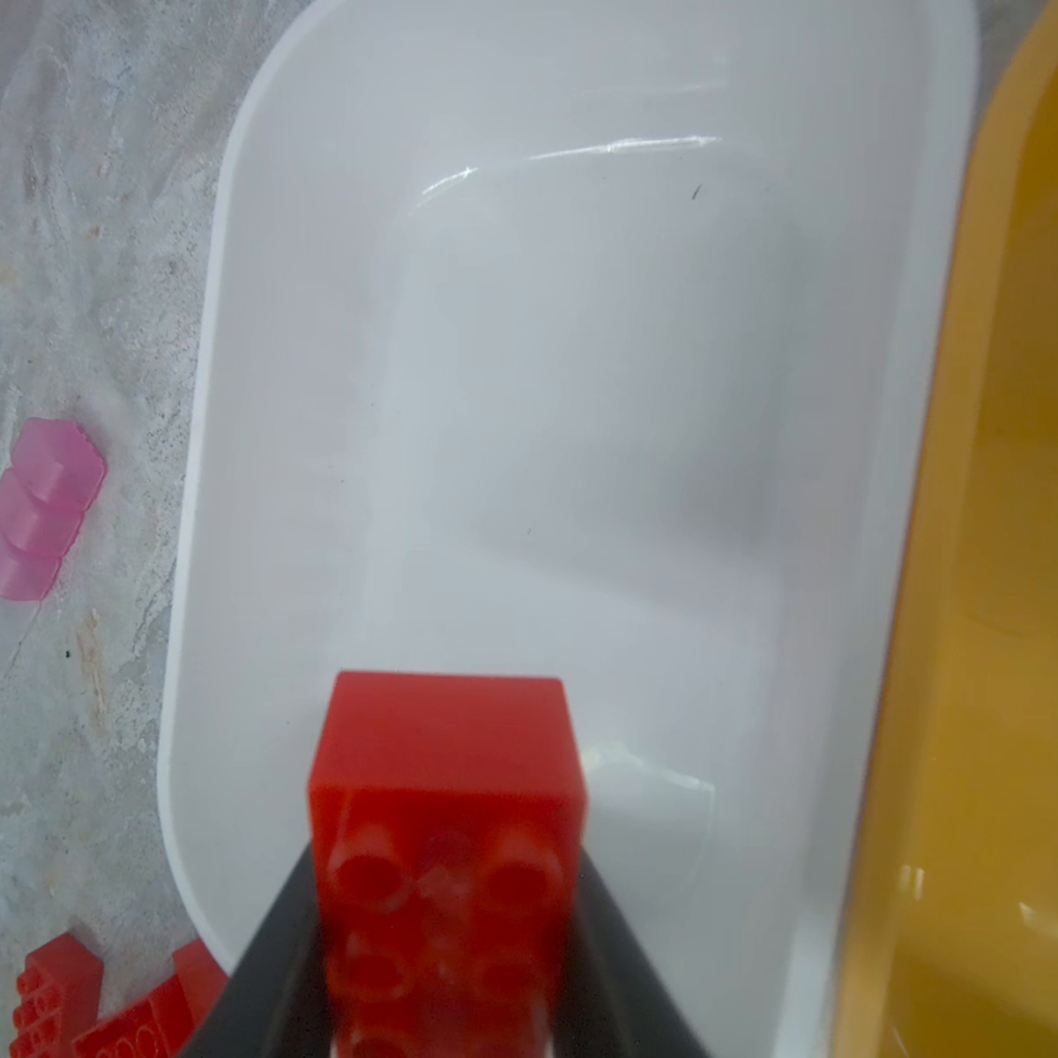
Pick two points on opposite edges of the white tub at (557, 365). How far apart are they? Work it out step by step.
Physical span ≈ 16.1 cm
Opposite edges: (193, 422), (901, 538)
Span in the image = √((901 − 193)² + (538 − 422)²) = 717 px
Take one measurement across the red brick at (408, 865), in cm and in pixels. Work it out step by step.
Physical span ≈ 3.0 cm
Opposite edges: (316, 865), (577, 865)
Span in the image = 577 − 316 = 261 px
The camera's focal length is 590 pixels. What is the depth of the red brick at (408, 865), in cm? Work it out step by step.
Distance from the camera = focal length × physical span / span in the image = 590 × 3.0 / 261 = 6.8 cm
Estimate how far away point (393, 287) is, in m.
0.208
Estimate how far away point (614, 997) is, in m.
0.061
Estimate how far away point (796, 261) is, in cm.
14.9
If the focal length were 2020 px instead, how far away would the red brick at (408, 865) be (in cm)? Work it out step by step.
Distance from the camera = focal length × physical span / span in the image = 2020 × 3.0 / 261 = 23.2 cm
